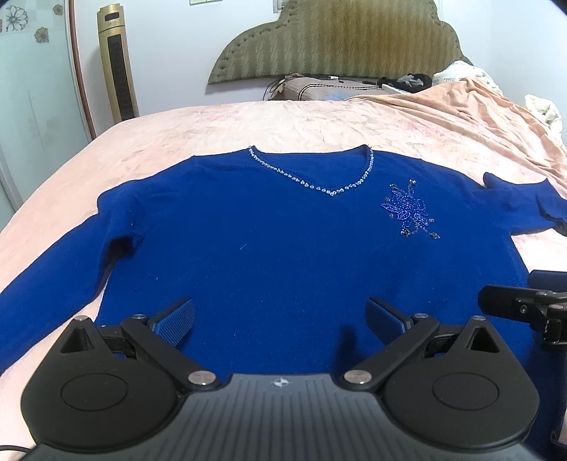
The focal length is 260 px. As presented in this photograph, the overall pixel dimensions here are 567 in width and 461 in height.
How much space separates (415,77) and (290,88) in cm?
62.0

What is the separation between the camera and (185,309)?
121 mm

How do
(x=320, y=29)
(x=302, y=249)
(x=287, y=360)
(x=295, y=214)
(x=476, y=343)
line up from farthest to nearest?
(x=320, y=29)
(x=295, y=214)
(x=302, y=249)
(x=287, y=360)
(x=476, y=343)

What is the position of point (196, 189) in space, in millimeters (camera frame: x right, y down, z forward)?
(-104, -54, 301)

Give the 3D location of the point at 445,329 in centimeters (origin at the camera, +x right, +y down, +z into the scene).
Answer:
(6.4, 3.8, 8.6)

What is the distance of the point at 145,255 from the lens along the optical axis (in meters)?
0.22

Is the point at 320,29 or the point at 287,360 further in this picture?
the point at 320,29

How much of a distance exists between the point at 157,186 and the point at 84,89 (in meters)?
1.39

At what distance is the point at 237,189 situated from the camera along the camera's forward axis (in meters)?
0.30

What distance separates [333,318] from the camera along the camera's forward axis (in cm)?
17.5

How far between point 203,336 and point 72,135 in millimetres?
1431

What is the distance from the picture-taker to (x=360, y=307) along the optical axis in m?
0.18

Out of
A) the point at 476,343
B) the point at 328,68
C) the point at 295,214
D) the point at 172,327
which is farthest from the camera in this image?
the point at 328,68

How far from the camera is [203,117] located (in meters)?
0.56

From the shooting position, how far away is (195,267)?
0.21 m

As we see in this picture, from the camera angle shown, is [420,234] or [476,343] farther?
[420,234]

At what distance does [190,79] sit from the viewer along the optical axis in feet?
3.87

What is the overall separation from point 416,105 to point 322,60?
36.15 inches

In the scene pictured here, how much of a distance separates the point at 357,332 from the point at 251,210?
16.2 cm

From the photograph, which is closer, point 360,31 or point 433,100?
point 433,100

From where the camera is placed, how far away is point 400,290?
0.19m

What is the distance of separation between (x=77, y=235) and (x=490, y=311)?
0.38 metres

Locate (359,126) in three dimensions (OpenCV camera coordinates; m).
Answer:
(0.156, -0.222, 0.497)
